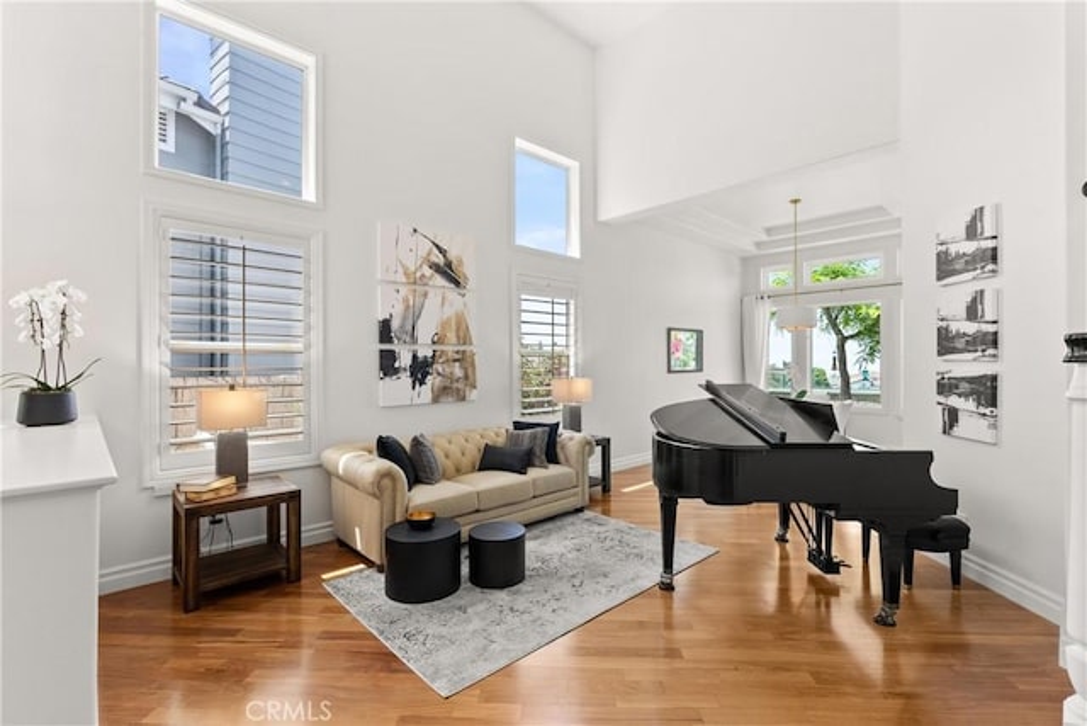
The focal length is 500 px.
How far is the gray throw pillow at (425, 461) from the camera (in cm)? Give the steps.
Endpoints: (417, 434), (433, 484)
True span ≈ 40.4 cm
Span in pixels = √((433 - 417)² + (484 - 434)²) = 52 px
Depth = focal length × true span / span in pixels = 500 × 40.4 / 52 = 388.5 cm
